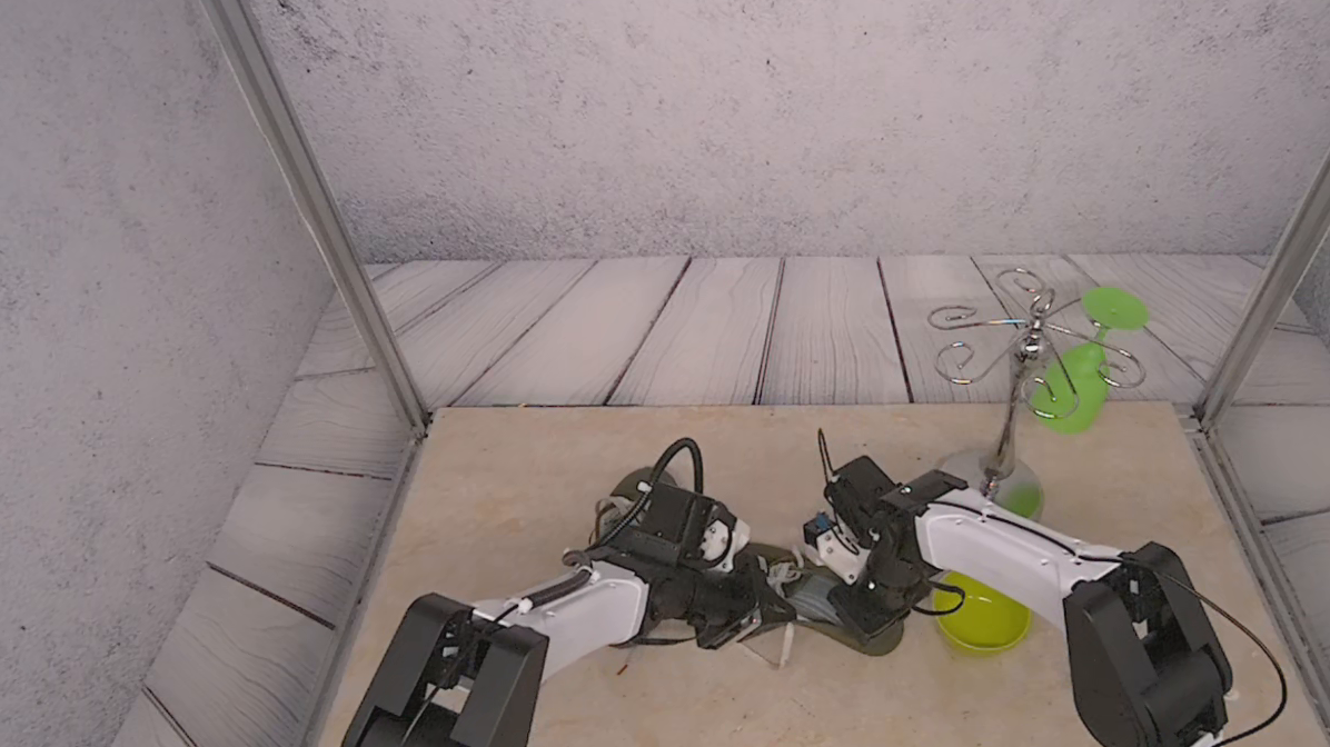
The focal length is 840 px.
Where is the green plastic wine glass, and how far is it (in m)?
(1062, 402), 1.034 m
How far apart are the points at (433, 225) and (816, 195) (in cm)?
47.6
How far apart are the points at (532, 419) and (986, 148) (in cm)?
72.3
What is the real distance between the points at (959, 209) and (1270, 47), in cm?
35.3
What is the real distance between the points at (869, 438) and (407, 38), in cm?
73.9
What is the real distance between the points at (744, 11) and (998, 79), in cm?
28.1
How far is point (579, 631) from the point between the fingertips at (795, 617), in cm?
35.4
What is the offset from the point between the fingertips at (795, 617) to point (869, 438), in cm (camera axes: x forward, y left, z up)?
28.7, -11.5, 20.9
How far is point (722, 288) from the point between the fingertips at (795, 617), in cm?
45.3
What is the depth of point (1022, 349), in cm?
91.3
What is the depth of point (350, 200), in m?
1.014
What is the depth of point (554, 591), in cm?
59.2
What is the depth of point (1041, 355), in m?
0.914
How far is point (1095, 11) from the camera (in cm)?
86.2
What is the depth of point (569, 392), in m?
1.262
